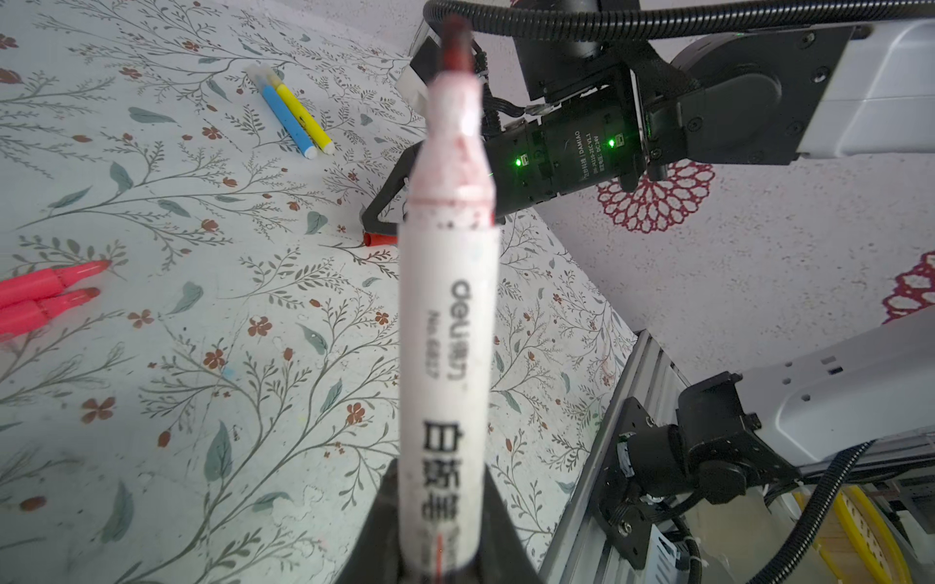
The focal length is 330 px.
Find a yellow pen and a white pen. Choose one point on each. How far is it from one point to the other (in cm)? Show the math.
Yellow pen: pixel (293, 104), depth: about 39.1 cm
White pen: pixel (449, 236), depth: about 4.7 cm
Difference across the image: about 26.5 cm
Depth difference = 39.1 - 4.7 = 34.4 cm
Straight-line distance = sqrt(difference across the image^2 + depth difference^2) = sqrt(26.5^2 + 34.4^2) = 43.4 cm
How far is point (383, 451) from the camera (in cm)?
25.2
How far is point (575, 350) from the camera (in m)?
0.466
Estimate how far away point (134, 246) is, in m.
0.233
